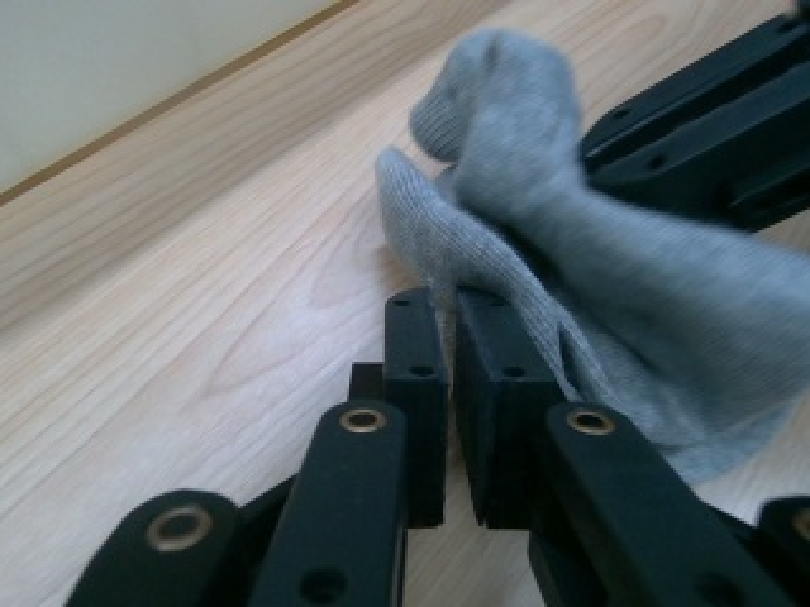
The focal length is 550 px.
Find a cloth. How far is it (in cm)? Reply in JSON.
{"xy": [613, 292], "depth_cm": 8.3}
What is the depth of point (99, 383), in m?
0.12
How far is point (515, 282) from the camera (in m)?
0.08
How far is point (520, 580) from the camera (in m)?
0.10
